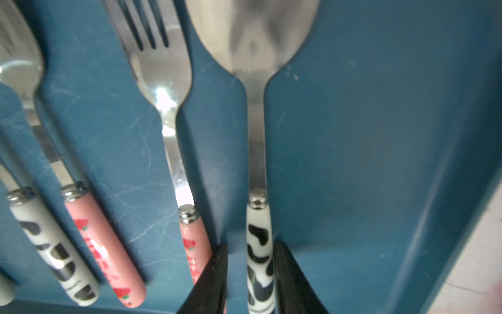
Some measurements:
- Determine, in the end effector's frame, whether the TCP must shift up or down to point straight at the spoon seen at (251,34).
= up
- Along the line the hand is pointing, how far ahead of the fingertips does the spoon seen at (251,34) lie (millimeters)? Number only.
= 9
